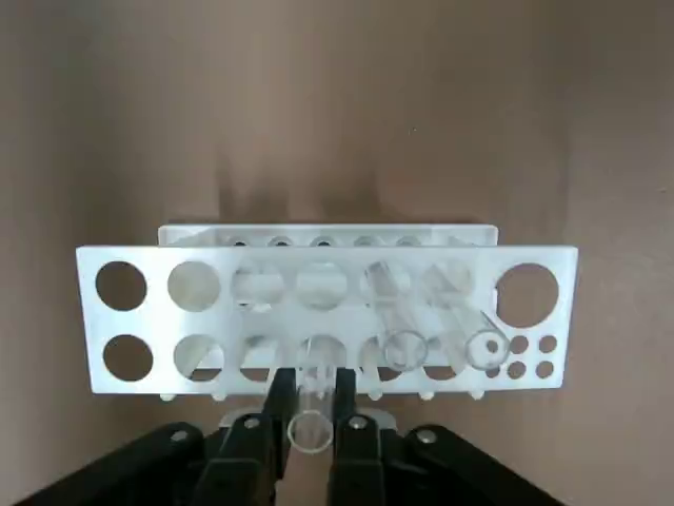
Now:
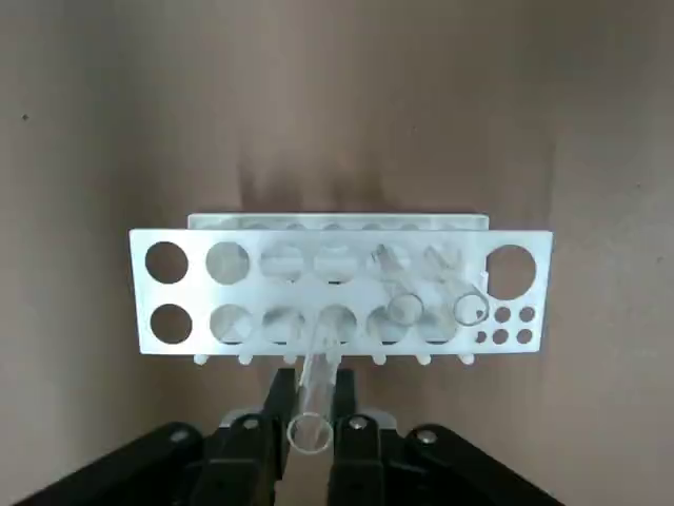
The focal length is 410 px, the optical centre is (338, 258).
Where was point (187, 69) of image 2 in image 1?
[157, 62]
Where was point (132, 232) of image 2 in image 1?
[80, 250]
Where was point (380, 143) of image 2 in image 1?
[375, 146]
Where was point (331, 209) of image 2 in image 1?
[319, 219]
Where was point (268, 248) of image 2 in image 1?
[242, 267]
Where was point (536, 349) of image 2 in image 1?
[558, 385]
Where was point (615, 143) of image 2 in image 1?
[638, 145]
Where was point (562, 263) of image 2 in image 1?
[579, 278]
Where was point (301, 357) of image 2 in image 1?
hidden
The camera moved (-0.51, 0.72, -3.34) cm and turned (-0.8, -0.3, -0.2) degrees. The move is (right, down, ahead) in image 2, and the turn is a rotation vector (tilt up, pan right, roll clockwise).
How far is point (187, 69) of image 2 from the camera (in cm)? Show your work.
Match in image 1: (157, 62)
Lens distortion: small
Without the rotation = (157, 62) rotated by (0.8, 0.3, 0.2) degrees = (159, 55)
Disparity in x = 159 − 187 = -28 px
Pixels from centre = 159 − 338 = -179 px
Depth = (focal length × move right − pixels from centre × move ahead) / disparity = (410 × (-0.51) − (-179) × (-3.34)) / (-28) = (-209.1 − 597.86) / (-28) = -806.96 / (-28) = 28.8 cm
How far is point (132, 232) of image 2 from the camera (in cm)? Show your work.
Match in image 1: (80, 250)
Lens distortion: small
Without the rotation = (80, 250) rotated by (0.8, 0.3, 0.2) degrees = (83, 243)
Disparity in x = 83 − 132 = -49 px
Pixels from centre = 83 − 338 = -255 px
Depth = (focal length × move right − pixels from centre × move ahead) / disparity = (410 × (-0.51) − (-255) × (-3.34)) / (-49) = (-209.1 − 851.7) / (-49) = -1060.8 / (-49) = 21.6 cm
